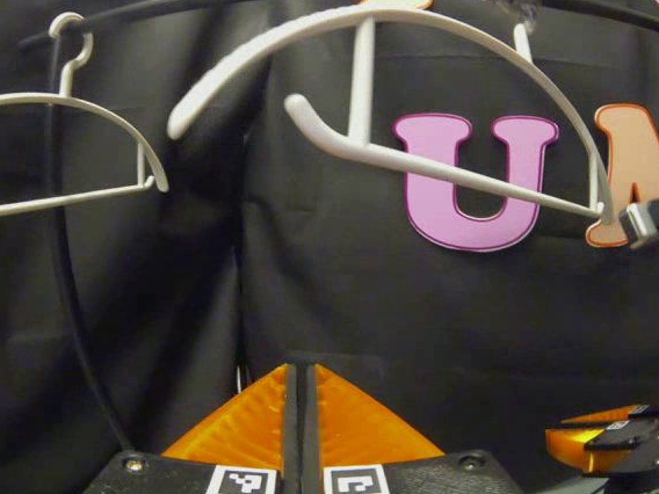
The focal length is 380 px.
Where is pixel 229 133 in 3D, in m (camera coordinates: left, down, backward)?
(0.215, -0.272, -0.738)

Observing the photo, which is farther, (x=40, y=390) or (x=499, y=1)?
(x=40, y=390)

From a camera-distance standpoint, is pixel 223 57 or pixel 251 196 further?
pixel 251 196

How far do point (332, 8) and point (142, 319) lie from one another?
826 mm

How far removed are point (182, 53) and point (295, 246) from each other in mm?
532

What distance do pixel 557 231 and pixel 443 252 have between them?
23.4 centimetres

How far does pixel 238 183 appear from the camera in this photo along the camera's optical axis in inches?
32.04

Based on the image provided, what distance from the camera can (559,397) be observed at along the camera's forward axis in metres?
0.688

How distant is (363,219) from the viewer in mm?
769

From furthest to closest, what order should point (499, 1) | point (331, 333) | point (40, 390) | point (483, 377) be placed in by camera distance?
point (331, 333), point (483, 377), point (40, 390), point (499, 1)

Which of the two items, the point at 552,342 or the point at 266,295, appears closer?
the point at 552,342

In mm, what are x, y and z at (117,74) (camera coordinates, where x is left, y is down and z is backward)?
(337, -301, -458)

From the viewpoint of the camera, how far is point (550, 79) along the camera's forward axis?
49.7 centimetres

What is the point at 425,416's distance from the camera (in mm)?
844

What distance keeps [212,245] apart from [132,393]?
0.416m

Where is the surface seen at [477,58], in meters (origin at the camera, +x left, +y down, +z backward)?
(-0.273, -0.367, -0.542)

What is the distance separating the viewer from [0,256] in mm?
383

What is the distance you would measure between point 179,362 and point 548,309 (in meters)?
0.792

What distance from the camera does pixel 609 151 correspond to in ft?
1.543

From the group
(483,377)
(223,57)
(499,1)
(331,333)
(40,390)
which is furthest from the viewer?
(331,333)

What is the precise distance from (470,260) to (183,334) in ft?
2.051

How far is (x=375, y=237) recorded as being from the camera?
771 mm

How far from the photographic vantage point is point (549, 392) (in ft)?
2.303
